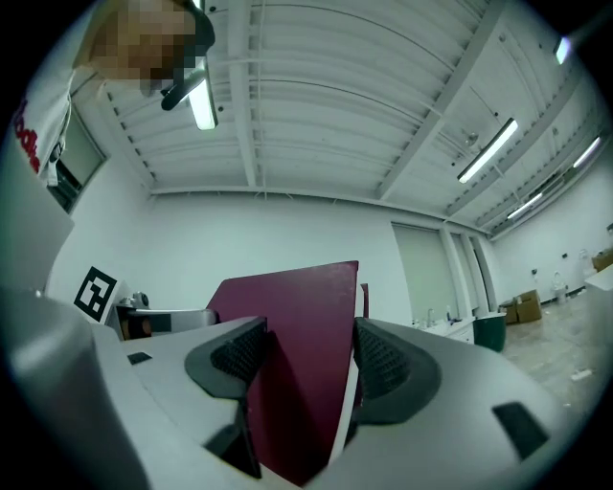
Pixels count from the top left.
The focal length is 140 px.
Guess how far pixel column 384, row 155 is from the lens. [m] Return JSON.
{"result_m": 1.54}
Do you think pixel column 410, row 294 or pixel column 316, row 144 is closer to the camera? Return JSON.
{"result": "pixel column 316, row 144"}
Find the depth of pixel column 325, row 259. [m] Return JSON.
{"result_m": 1.78}
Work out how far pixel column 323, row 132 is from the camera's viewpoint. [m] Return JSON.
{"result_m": 1.33}
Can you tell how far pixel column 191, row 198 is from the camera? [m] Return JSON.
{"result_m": 1.80}
